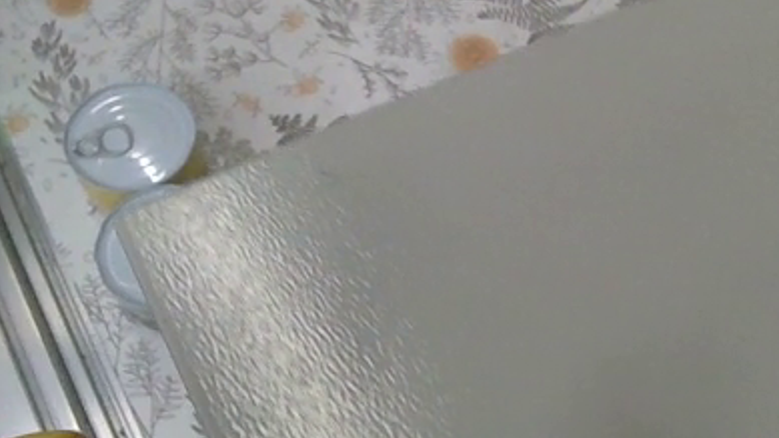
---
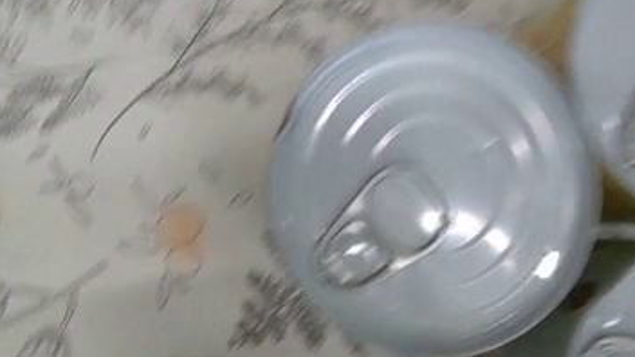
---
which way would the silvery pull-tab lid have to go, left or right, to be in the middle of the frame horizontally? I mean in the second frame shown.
left

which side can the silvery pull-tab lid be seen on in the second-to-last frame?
left

